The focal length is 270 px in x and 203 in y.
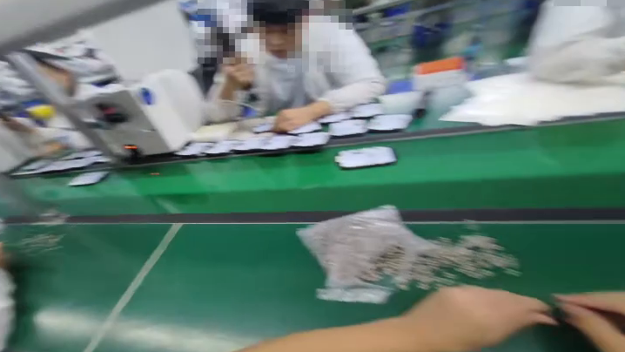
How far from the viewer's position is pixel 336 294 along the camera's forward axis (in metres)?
0.37

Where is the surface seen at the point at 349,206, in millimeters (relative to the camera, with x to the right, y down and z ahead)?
(159, 185, 1250)

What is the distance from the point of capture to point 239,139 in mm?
910

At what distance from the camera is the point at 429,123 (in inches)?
31.39

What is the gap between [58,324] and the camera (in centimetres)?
41.6

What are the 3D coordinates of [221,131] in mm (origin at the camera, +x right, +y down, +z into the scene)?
(-330, -210, 1001)

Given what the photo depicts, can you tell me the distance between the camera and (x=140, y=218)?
44.41 inches

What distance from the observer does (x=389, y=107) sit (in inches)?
37.13

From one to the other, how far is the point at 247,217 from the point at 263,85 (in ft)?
2.30

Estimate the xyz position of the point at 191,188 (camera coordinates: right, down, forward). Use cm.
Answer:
(-49.3, 6.5, 106.6)

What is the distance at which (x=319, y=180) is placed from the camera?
115.7 cm

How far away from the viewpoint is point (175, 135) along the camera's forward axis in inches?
35.18

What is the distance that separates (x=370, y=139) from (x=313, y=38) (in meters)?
0.55

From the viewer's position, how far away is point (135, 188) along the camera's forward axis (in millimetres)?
1013
